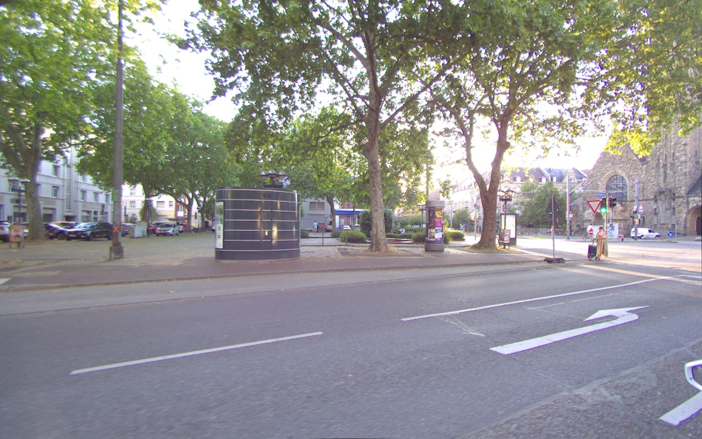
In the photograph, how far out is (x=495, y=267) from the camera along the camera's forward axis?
1354 cm

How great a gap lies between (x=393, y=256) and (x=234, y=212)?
22.5 ft

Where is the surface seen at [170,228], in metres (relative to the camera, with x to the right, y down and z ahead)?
(-21.18, 0.68, 41.67)

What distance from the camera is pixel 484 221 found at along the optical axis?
22235 mm

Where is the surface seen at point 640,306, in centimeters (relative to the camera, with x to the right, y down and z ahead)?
(535, 151, 672)

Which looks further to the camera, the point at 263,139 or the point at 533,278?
the point at 263,139

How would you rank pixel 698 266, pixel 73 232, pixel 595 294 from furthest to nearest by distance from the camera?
pixel 73 232, pixel 698 266, pixel 595 294

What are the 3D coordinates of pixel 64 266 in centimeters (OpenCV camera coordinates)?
(-913, 135, 1137)

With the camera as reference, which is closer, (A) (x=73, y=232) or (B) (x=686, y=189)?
(A) (x=73, y=232)

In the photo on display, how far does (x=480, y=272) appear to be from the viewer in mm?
12328

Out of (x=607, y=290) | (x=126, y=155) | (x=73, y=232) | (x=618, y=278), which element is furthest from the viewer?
(x=73, y=232)

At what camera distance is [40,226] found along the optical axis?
2502 centimetres

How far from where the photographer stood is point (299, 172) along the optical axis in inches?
2433

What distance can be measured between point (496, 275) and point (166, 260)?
37.8 feet

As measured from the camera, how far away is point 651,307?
6.59 meters

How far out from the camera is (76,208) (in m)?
58.5

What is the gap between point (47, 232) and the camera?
25464 mm

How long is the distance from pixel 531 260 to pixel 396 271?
24.0ft

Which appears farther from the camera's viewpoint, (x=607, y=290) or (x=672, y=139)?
(x=672, y=139)

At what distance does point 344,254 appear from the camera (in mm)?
16184

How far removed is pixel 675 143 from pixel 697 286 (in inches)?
2753

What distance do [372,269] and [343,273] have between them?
58.2 inches

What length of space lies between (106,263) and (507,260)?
15664mm
